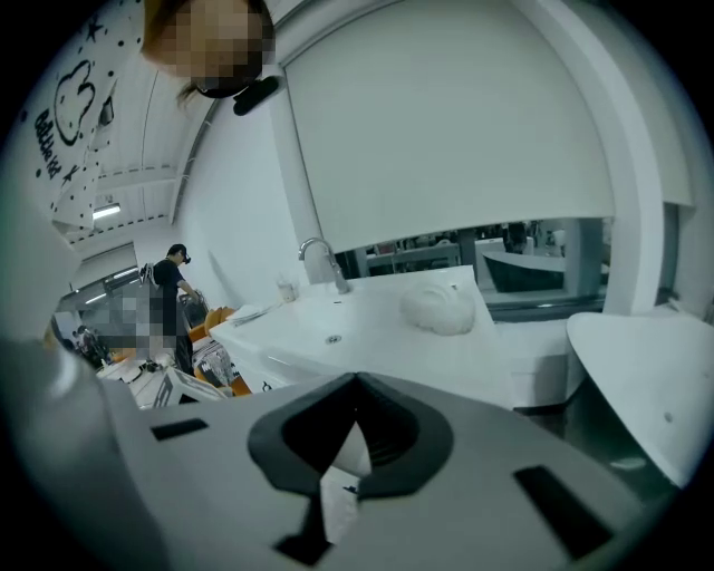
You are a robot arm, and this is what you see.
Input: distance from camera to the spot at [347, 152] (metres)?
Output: The depth is 0.714 m.
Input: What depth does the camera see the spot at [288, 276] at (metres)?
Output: Looks like 0.961 m.
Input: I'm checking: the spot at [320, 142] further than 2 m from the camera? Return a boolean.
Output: false
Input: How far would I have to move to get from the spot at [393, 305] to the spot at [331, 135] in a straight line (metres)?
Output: Close to 0.924 m.
